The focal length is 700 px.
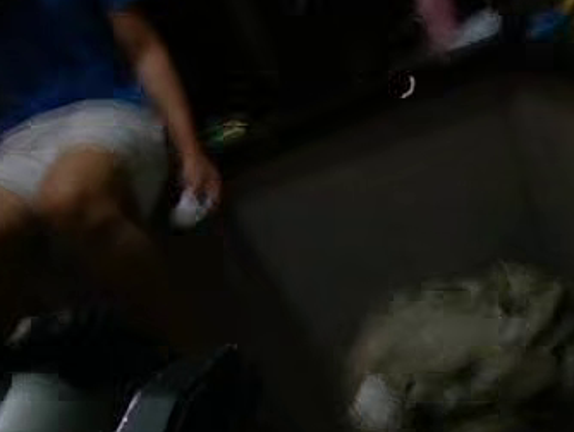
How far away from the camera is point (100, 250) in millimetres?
1140

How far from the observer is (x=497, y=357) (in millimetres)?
1053

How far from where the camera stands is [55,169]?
116.9 cm

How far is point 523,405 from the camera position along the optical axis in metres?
1.027

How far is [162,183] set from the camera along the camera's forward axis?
4.332ft

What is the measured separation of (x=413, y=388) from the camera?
1.079m

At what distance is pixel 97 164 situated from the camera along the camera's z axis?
1186 mm

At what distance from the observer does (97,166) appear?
3.879ft

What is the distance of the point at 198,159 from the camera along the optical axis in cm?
134.5
